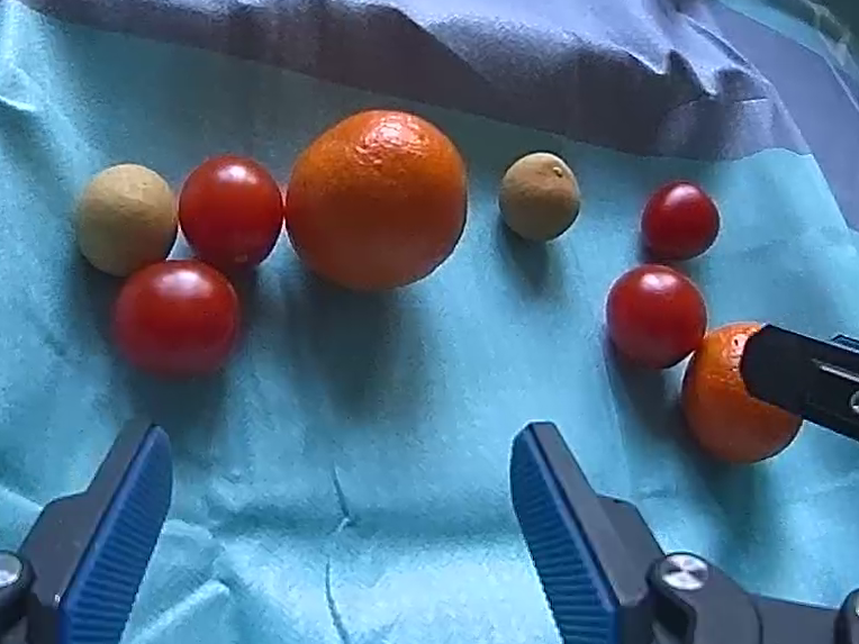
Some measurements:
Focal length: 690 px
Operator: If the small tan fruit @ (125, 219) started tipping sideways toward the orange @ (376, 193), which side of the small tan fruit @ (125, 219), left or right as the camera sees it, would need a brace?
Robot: right
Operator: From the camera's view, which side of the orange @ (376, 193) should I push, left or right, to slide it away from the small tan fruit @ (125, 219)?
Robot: left
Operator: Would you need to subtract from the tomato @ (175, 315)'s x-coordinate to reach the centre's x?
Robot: no
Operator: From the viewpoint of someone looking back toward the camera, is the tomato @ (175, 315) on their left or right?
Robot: right
